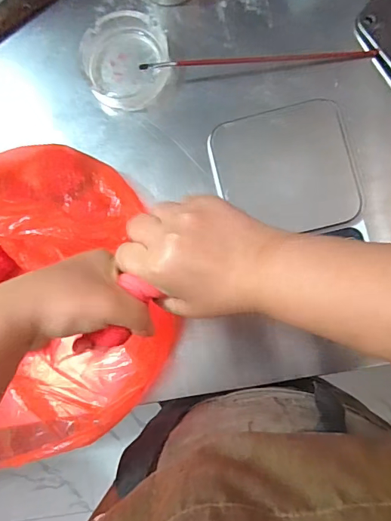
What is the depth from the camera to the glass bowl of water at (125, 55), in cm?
50.5
